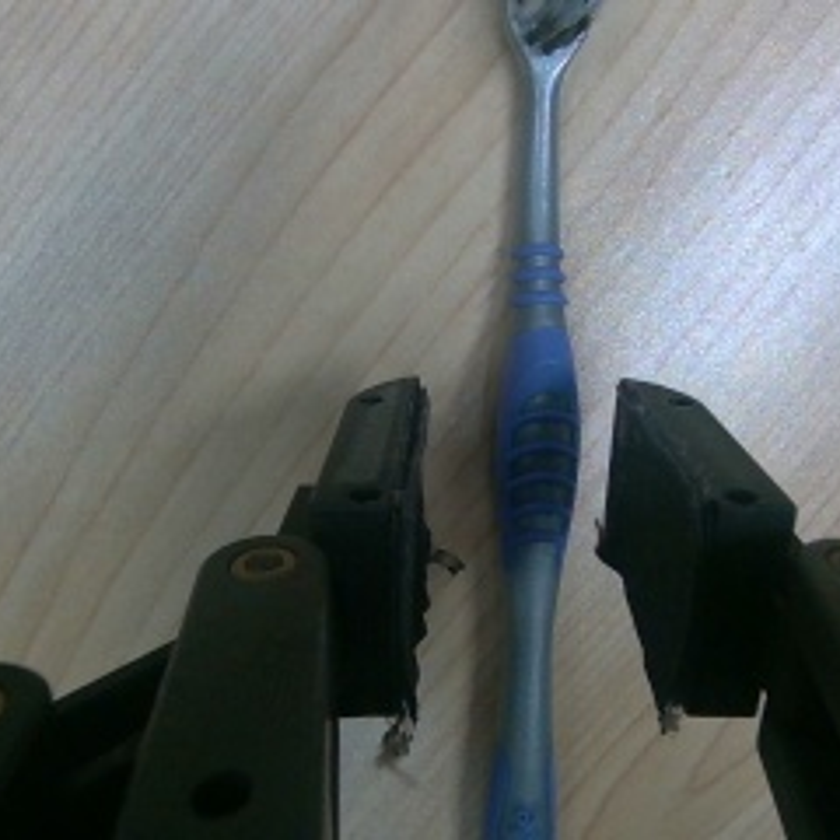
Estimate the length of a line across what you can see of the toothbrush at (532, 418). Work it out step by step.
True span ≈ 1.3 cm
Endpoints: (498, 418), (578, 420)
Span in pixels = √((578 - 498)² + (420 - 418)²) = 80 px
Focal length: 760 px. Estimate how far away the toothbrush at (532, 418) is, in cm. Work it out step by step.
Depth = focal length · true span / span in pixels = 760 · 1.3 / 80 = 12.3 cm
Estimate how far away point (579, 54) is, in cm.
11.4
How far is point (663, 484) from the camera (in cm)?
8.3
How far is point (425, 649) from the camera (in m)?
0.132
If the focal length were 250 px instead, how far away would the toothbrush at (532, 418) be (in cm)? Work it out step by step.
Depth = focal length · true span / span in pixels = 250 · 1.3 / 80 = 4.1 cm
